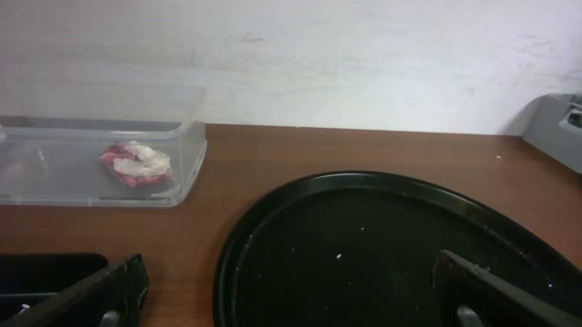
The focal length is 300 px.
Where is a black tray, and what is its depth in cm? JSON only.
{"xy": [334, 244], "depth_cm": 33.5}
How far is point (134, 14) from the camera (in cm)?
50.2
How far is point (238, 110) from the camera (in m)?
0.602
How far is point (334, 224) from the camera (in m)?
0.364
